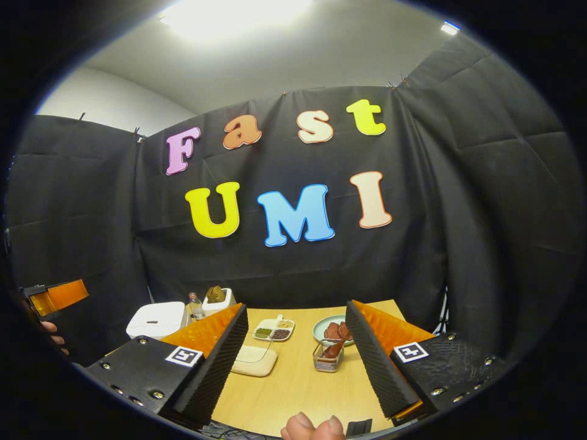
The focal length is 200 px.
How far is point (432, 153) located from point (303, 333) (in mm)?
1083

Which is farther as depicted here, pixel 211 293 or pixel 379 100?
pixel 379 100

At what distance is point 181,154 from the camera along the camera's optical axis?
0.977m

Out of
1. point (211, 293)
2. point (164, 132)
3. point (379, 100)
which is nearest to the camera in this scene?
point (211, 293)

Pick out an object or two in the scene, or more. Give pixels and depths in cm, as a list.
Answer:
- plate [323, 324]: 66.1 cm
- small bottle [196, 305]: 67.1 cm
- white rice cooker [155, 319]: 52.4 cm
- white toaster [219, 298]: 72.1 cm
- small chopstick holder [327, 357]: 39.7 cm

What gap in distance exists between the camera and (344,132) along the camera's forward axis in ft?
2.983

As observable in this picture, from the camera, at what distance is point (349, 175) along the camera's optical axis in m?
0.905

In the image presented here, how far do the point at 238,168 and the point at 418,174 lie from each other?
919 mm

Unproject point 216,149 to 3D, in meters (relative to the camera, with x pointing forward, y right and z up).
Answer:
(0.962, -0.428, 0.447)

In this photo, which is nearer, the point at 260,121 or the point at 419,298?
the point at 419,298

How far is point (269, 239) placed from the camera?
0.948 m

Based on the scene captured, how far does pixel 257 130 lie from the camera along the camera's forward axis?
94.7cm

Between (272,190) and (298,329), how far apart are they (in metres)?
0.722

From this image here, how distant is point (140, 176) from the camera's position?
0.996 metres

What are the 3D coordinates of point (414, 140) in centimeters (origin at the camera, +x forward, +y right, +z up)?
(81.1, 64.2, 48.1)

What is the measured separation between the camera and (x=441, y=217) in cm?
71.3

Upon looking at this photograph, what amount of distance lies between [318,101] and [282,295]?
48.52 inches

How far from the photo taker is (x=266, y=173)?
0.947 m
